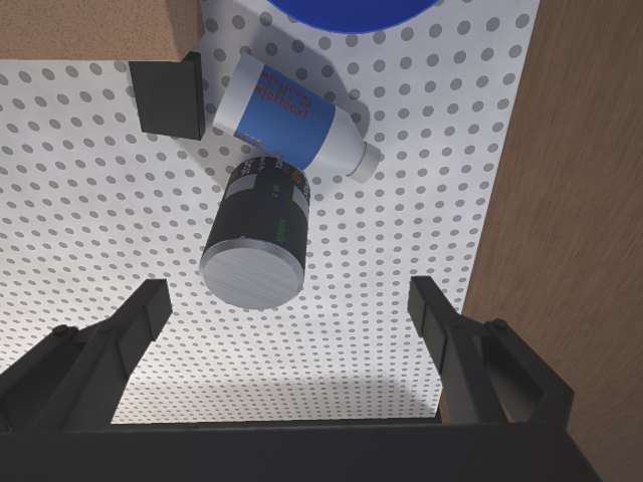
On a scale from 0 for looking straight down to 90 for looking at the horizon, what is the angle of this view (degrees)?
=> 43
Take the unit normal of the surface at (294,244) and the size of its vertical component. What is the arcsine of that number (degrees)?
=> 0
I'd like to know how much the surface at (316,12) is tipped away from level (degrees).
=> 73
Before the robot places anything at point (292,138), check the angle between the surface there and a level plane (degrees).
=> 8
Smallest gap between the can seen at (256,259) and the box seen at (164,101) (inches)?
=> 1.4
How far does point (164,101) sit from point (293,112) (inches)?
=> 3.9
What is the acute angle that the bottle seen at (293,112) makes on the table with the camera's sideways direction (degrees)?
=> 30
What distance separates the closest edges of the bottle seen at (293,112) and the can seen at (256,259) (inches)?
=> 0.6
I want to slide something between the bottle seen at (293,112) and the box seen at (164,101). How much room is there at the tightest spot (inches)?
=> 0.6
